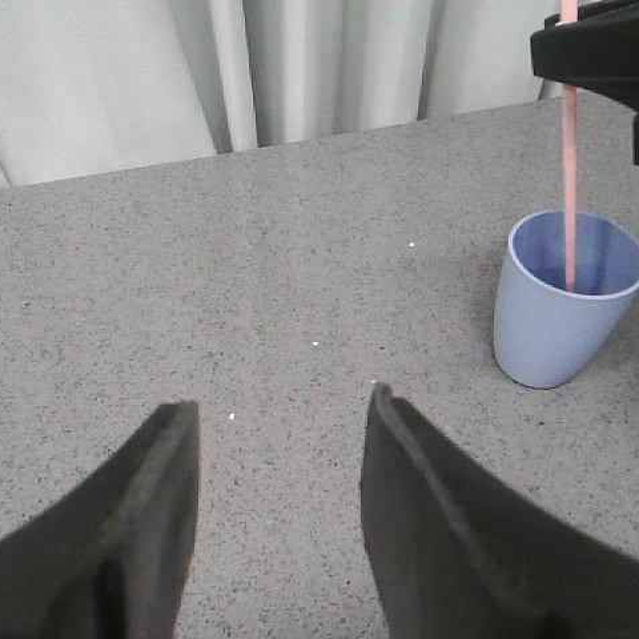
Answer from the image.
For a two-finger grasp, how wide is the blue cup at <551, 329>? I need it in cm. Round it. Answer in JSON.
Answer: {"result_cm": 8}
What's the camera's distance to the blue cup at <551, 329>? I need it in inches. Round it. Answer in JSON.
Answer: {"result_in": 15}
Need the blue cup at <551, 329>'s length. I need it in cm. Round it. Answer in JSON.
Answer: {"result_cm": 12}
